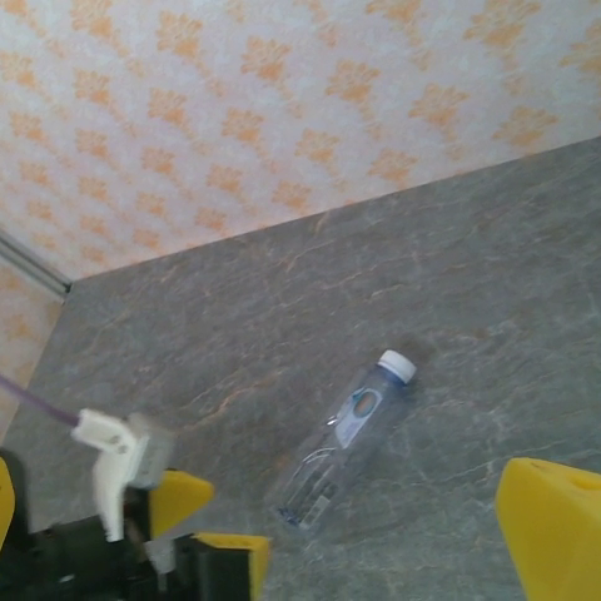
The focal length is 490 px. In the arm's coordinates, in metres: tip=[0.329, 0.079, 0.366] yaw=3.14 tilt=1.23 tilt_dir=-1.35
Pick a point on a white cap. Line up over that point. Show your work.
White cap: at (393, 362)
Spot straight below the gripper: below the picture
Offset right in the picture: about -0.043 m
Offset up in the picture: about 0.209 m
Picture right, in the arm's axes = (cos(yaw), sin(yaw)) = (cos(3.14), sin(3.14)) = (-1.000, 0.002)
Picture up, in the arm's axes = (-sin(yaw), cos(yaw)) = (-0.002, -1.000)
Move = offset right * picture right + offset up * picture up = -0.043 * (-1.000, 0.002) + 0.209 * (-0.002, -1.000) = (0.043, -0.209) m
Target = tip + move = (0.329, 0.079) + (0.043, -0.209) = (0.372, -0.130) m
Length of the move = sqrt(0.043^2 + (-0.209)^2) = 0.213 m
Already lined up (within 0.02 m)? 0.213 >= 0.02, so no
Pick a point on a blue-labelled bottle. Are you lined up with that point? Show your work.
Blue-labelled bottle: at (327, 463)
Spot straight below the gripper: below the picture
Offset right in the picture: about -0.117 m
Offset up in the picture: about 0.132 m
Picture right, in the arm's axes = (cos(yaw), sin(yaw)) = (cos(3.14), sin(3.14)) = (-1.000, 0.002)
Picture up, in the arm's axes = (-sin(yaw), cos(yaw)) = (-0.002, -1.000)
Move = offset right * picture right + offset up * picture up = -0.117 * (-1.000, 0.002) + 0.132 * (-0.002, -1.000) = (0.117, -0.132) m
Target = tip + move = (0.329, 0.079) + (0.117, -0.132) = (0.446, -0.053) m
Length of the move = sqrt(0.117^2 + (-0.132)^2) = 0.176 m
Lined up (within 0.02 m)? 0.176 >= 0.02, so no
